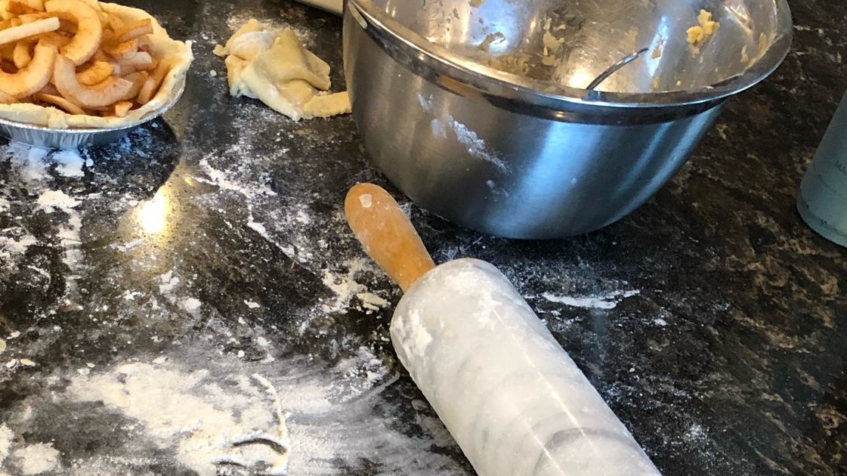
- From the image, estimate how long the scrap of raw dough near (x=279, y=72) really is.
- Lengthwise, the scrap of raw dough near (x=279, y=72) comes in at around 8.4 cm.
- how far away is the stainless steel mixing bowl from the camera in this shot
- The distance between the lens and the stainless steel mixing bowl is 107.8 cm.
